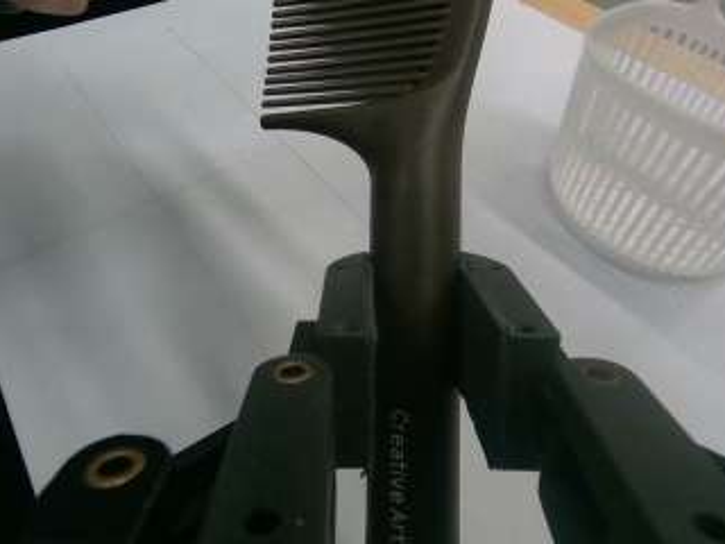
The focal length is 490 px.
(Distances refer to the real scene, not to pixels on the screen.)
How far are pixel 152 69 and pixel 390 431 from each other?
396mm

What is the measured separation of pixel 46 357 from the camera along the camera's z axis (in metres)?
0.239

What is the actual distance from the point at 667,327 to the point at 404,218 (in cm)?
23.0

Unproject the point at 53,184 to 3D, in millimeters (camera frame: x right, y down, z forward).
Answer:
(-195, -55, 311)

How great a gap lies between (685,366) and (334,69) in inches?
9.38

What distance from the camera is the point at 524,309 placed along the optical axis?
7.7 cm

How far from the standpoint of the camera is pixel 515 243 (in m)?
0.287

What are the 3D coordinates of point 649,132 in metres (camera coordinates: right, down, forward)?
(0.132, -0.064, 0.223)

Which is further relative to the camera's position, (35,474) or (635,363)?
(635,363)

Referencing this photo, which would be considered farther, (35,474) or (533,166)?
(533,166)

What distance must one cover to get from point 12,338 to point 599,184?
31.2cm

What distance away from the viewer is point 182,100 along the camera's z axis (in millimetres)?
367

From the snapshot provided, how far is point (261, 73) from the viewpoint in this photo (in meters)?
0.389

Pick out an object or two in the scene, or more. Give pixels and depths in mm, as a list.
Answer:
- basket (705,159): 210 mm
- handle (418,329): 86 mm

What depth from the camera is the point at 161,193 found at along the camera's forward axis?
30.8 cm

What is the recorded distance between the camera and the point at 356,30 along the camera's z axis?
0.286 feet

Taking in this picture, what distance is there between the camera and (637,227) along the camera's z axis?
0.837ft

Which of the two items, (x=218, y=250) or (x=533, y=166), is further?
(x=533, y=166)
